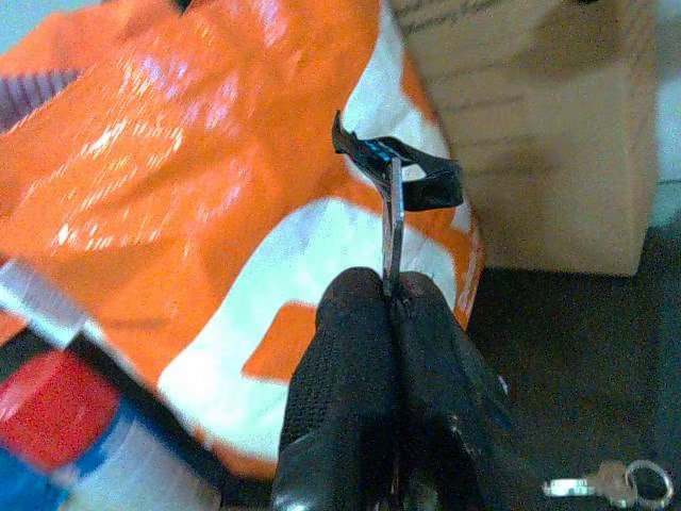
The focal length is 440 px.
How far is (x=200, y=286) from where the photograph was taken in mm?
211

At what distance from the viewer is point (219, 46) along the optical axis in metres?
0.207

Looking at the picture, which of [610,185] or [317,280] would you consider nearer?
[317,280]

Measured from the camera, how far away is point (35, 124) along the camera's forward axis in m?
0.184

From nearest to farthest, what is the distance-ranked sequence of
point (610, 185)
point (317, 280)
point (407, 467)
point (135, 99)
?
point (407, 467), point (135, 99), point (317, 280), point (610, 185)

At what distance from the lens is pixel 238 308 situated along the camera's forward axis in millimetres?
222

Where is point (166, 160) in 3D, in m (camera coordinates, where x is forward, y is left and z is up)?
(0.198, 0.082, 0.044)

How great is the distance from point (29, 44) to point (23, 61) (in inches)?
0.40

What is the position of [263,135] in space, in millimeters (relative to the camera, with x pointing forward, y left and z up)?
(219, 41, 61)

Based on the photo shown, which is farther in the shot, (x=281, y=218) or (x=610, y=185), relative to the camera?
(x=610, y=185)

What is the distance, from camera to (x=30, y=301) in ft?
0.663

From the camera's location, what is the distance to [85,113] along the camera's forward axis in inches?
7.41

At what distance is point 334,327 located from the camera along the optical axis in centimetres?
7.2

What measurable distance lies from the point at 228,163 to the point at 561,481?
0.987ft

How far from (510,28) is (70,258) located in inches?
12.06

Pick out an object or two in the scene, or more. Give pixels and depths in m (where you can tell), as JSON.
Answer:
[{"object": "black hook", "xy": [411, 176]}, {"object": "orange bag", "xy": [202, 180], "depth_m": 0.205}]

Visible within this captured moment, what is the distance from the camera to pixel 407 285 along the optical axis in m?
0.087

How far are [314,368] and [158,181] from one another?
0.536ft
